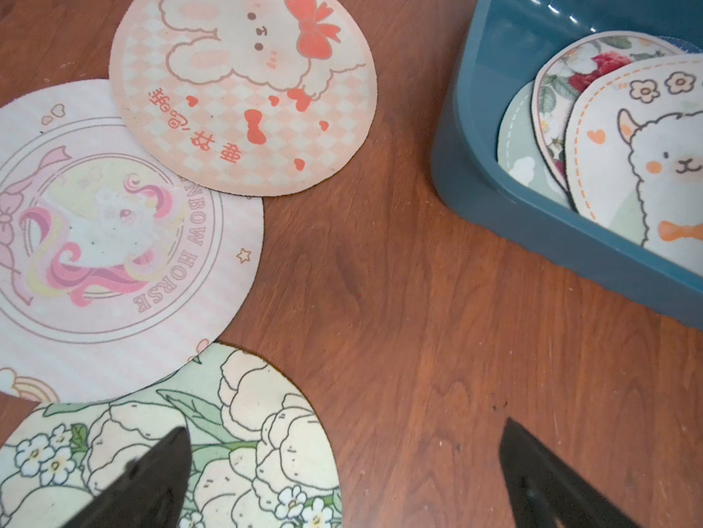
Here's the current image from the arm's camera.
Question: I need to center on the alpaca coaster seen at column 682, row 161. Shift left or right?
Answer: Confirmed: right.

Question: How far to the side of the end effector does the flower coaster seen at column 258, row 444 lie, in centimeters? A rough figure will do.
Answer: 5 centimeters to the left or so.

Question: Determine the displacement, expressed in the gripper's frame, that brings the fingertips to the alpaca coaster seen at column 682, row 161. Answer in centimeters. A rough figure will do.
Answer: The gripper should go 26 centimeters to the right, 4 centimeters up and 19 centimeters forward.

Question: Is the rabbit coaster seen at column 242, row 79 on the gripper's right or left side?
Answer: Left!

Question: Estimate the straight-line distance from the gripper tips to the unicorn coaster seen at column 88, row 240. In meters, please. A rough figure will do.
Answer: That's about 0.18 meters.

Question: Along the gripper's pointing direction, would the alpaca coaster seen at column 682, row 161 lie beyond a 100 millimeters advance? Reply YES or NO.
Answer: YES

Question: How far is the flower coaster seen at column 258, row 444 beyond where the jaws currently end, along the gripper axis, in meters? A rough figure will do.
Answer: Estimated 0.05 meters.

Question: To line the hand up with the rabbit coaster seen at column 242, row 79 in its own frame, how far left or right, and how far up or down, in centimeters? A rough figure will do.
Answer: The in-plane displacement from the gripper axis to the rabbit coaster seen at column 242, row 79 amounts to 7 centimeters to the left and 9 centimeters up.

